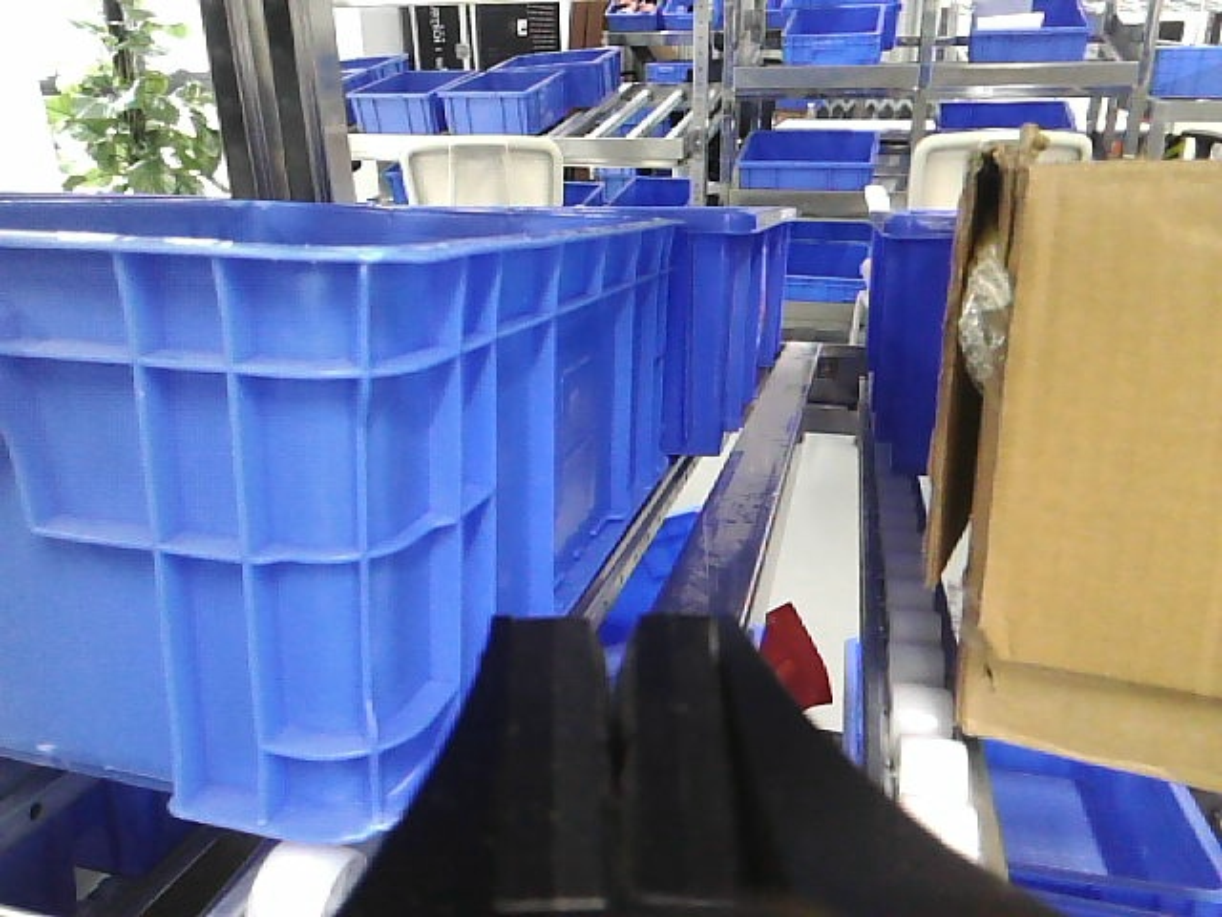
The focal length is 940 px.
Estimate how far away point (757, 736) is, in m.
0.087
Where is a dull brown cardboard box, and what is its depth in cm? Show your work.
Location: (1108, 440)
Edges: (1074, 163), (1074, 757)
Span in pixels = 757 - 163 = 594 px
Real span ≈ 18.8 cm
Distance from the camera = focal length × real span / span in pixels = 940 × 18.8 / 594 = 29.8 cm
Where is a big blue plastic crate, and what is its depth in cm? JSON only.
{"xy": [327, 480], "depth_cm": 23.4}
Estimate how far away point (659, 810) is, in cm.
7.8
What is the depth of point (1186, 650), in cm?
28.3
